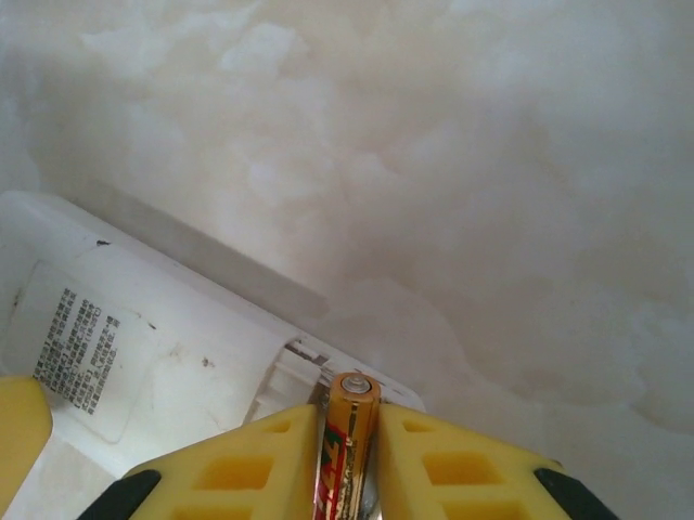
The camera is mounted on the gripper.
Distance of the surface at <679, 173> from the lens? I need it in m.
I'd say 0.086 metres.

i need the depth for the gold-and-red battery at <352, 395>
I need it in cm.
Roughly 8.3 centimetres.

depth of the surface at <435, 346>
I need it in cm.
About 9.9 centimetres from the camera.

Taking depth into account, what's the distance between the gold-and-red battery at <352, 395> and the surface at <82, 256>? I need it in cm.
About 7.6 centimetres.

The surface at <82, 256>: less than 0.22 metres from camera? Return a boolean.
true

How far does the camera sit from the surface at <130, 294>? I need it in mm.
101 millimetres or so.

